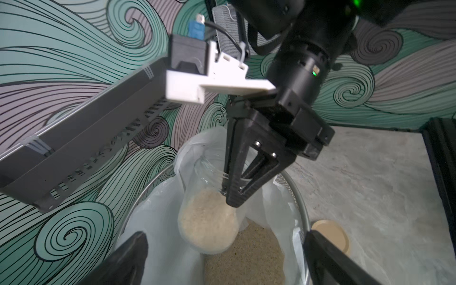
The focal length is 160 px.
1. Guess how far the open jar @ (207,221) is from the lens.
About 19.8 centimetres.
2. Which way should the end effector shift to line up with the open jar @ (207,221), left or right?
Left.
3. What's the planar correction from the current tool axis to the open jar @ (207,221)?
Left 2.2 centimetres; down 8.1 centimetres.
